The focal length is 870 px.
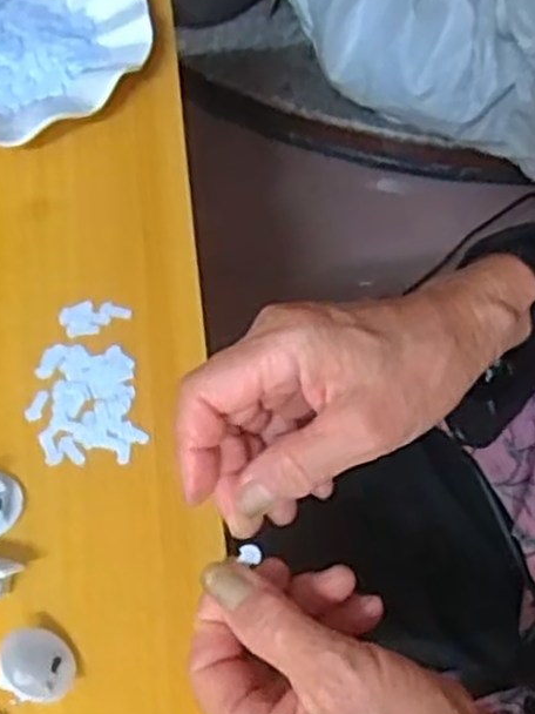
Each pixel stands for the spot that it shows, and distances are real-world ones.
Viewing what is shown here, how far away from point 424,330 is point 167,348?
164mm

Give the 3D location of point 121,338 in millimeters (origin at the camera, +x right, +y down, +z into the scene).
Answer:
(-74, -9, 453)

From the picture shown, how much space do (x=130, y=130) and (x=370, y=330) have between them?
0.260 metres

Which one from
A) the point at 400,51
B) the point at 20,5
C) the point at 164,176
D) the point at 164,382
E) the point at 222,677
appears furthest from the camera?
the point at 400,51

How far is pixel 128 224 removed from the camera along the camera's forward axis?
1.611 ft

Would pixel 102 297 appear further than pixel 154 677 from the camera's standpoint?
Yes

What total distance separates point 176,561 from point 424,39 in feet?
2.525

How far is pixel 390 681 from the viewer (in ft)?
0.971

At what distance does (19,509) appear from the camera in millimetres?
405

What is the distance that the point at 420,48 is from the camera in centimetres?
98.6

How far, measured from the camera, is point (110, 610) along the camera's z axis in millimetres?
384

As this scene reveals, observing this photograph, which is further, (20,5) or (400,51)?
(400,51)

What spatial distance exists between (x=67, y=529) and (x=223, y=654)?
0.112 meters

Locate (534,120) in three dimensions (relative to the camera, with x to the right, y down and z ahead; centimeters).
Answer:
(30.1, -26.6, 97.9)

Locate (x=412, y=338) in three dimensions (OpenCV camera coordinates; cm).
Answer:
(5.5, -0.7, 32.9)

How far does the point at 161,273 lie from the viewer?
474 millimetres

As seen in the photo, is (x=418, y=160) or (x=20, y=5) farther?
(x=418, y=160)

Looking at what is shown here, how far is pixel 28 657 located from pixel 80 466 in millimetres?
93

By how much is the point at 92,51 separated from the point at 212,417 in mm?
302

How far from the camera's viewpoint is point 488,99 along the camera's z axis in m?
0.993

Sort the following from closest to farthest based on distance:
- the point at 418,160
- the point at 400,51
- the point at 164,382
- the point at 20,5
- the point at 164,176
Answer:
the point at 164,382 < the point at 164,176 < the point at 20,5 < the point at 400,51 < the point at 418,160

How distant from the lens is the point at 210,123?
3.730 ft

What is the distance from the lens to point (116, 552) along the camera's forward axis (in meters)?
0.398
